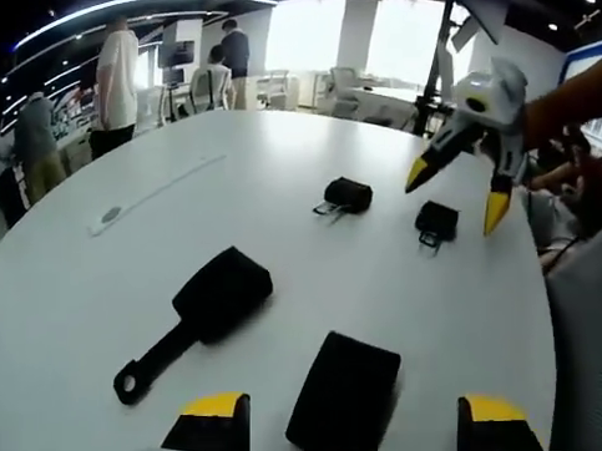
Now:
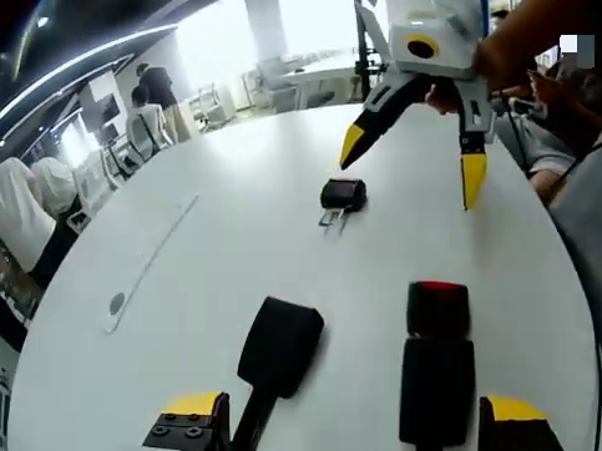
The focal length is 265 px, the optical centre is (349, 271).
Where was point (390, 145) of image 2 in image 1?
hidden
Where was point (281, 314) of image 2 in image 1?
[236, 265]
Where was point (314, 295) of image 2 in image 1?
[279, 266]
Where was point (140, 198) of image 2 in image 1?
[174, 142]
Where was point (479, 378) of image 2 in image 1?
[407, 406]
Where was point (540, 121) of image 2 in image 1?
[571, 204]
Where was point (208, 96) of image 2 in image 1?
[278, 81]
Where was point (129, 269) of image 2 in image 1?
[136, 192]
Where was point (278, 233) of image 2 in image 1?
[275, 207]
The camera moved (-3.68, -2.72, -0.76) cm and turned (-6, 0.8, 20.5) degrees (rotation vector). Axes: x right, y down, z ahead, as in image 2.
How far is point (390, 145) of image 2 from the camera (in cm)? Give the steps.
Same point in image 1: hidden, so can't triangulate
Depth ~ 42.5 cm
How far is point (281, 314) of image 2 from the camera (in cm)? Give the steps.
Same point in image 1: (236, 265)
Lens distortion: too large to triangulate
Depth ~ 19.9 cm
